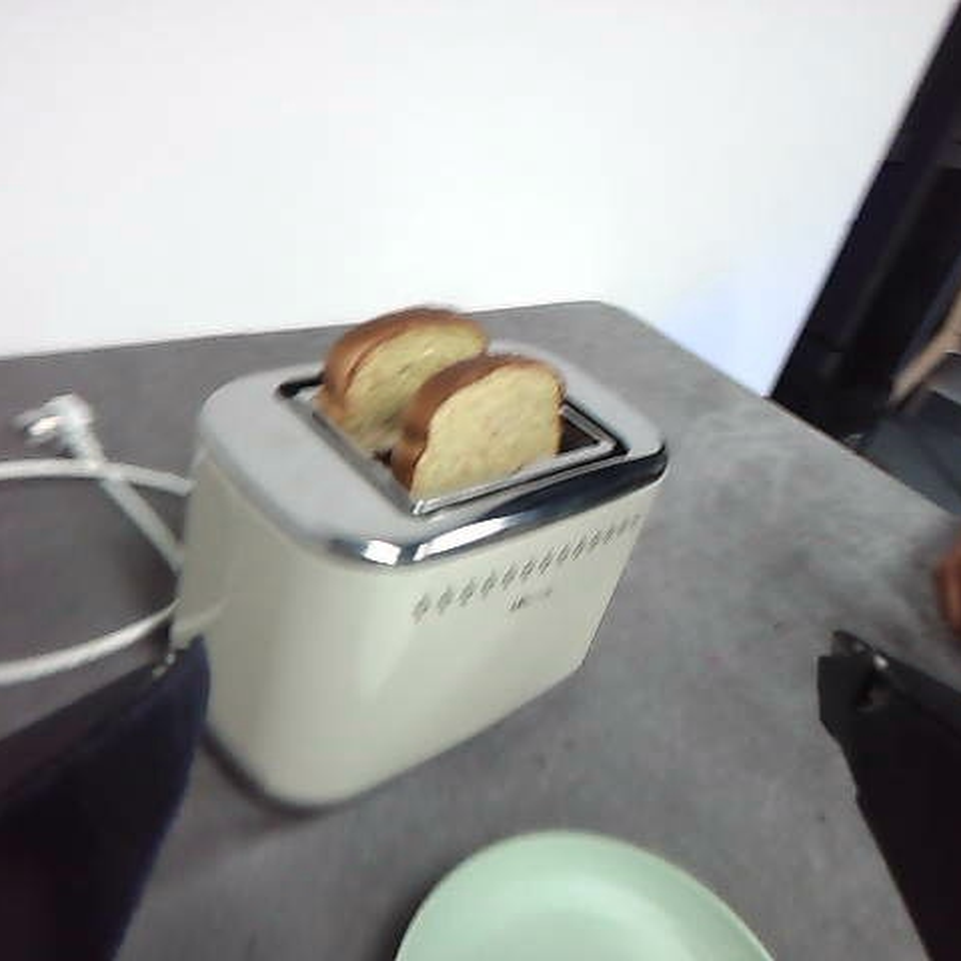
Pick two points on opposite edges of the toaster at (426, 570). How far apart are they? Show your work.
Actual size ≈ 25.1 cm
Endpoints: (178, 600), (631, 547)
Size in pixels = √((631 - 178)² + (600 - 547)²) = 456 px
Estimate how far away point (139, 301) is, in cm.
81.2
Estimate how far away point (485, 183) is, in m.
1.02
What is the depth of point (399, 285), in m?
1.02
